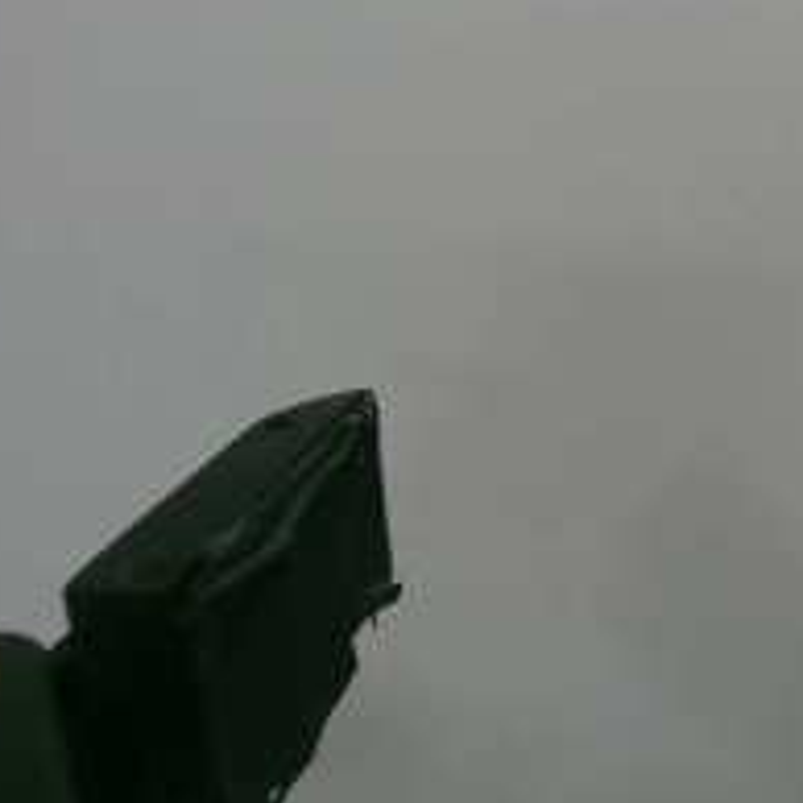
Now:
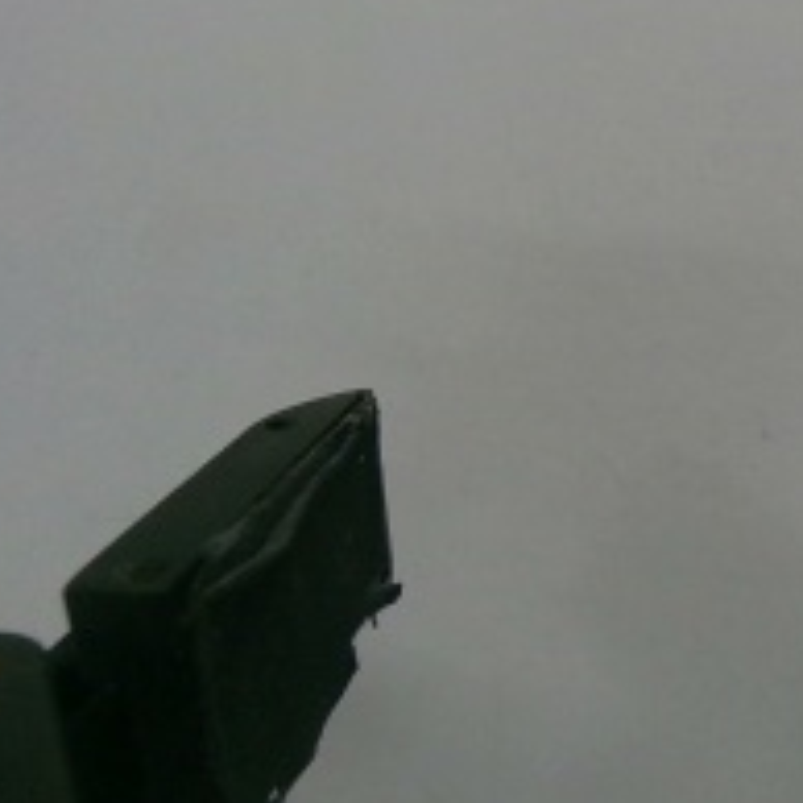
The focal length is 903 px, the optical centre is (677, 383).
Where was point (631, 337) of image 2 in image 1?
[651, 354]
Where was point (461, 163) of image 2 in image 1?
[486, 174]
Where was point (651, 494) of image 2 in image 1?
[666, 516]
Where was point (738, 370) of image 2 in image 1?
[760, 392]
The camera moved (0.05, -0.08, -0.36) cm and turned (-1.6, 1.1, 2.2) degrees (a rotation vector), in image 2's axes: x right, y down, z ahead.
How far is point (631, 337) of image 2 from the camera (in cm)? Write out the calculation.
Match in image 1: (651, 354)
Lens distortion: small
Corrected for the turn = (651, 354) rotated by (1.6, -1.1, -2.2) degrees = (632, 330)
Parallax in y = 330 - 337 = -7 px, too small to triangulate
Depth ≈ 15.6 cm
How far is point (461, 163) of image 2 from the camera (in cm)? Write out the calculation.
Match in image 1: (486, 174)
Lens distortion: small
Corrected for the turn = (486, 174) rotated by (1.6, -1.1, -2.2) degrees = (458, 154)
Parallax in y = 154 - 163 = -9 px, too small to triangulate
Depth ≈ 17.9 cm
